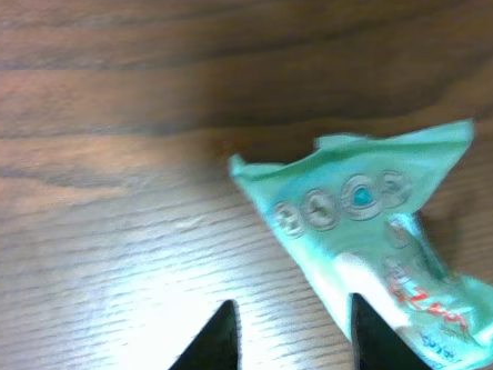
Gripper-frame vertical error to the green packet, in cm? Answer: 1.9 centimetres up.
How far left/right must the TCP travel to sit in line with the green packet, in cm? Answer: 3.5 centimetres right.
How far ahead along the tool axis is the green packet from the TCP, in cm? Answer: 6.7 centimetres.
